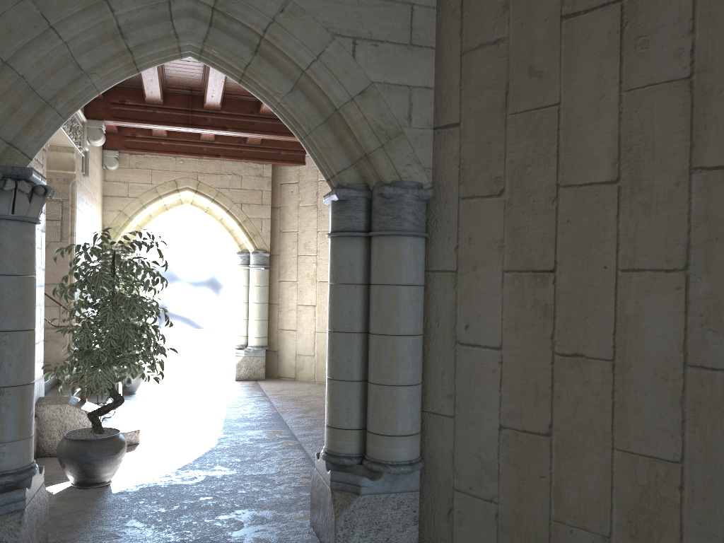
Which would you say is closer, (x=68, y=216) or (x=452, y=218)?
(x=452, y=218)

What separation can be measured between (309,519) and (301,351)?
516 centimetres

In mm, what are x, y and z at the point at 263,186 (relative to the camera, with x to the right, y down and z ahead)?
(-1335, -1548, 8476)

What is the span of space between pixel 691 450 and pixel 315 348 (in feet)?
21.3

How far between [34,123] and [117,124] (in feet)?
14.1

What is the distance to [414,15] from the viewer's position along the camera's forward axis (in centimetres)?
289

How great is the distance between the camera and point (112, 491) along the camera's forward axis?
12.5 feet

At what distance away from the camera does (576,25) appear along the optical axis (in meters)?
2.49

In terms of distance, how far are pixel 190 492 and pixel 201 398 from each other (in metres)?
3.31

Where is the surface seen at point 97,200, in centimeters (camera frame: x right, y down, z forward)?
(-314, -119, 742)

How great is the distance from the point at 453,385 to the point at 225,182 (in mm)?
6189

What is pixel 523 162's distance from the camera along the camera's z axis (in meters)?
2.66

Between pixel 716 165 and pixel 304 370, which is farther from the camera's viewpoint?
pixel 304 370

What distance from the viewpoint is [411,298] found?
2.89 metres

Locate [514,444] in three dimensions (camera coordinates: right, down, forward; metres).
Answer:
(0.65, 0.62, 2.69)

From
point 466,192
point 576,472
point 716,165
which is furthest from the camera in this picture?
point 466,192

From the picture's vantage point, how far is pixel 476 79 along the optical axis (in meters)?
2.84

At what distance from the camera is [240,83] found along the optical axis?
2.92 m

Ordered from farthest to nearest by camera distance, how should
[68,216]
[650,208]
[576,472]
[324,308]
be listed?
[324,308] > [68,216] > [576,472] > [650,208]

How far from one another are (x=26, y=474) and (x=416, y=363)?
176cm

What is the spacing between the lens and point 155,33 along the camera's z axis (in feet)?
8.99

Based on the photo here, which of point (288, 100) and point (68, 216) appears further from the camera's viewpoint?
point (68, 216)

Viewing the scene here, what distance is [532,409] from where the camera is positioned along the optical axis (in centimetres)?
262
